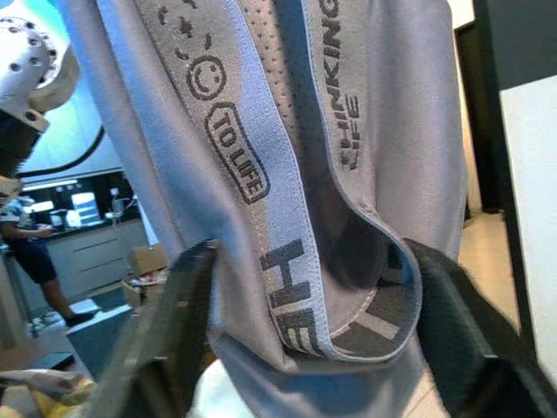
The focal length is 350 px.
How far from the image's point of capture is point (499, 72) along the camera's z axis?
952 mm

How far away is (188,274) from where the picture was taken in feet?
0.269

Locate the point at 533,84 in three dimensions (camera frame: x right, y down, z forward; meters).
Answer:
(0.672, -0.307, 0.911)

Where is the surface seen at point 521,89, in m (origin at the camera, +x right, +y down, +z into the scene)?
(0.653, -0.302, 0.929)

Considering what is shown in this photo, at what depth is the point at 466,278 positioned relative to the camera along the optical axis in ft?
0.281

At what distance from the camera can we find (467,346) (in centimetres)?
7.0

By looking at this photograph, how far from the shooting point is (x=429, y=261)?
92 millimetres

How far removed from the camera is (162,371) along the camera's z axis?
0.217 feet

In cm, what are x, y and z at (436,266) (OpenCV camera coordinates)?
(4.1, 1.7, 8.9)

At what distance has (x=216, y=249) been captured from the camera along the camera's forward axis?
0.110 meters

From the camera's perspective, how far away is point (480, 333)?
2.74 inches

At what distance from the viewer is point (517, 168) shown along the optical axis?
960mm
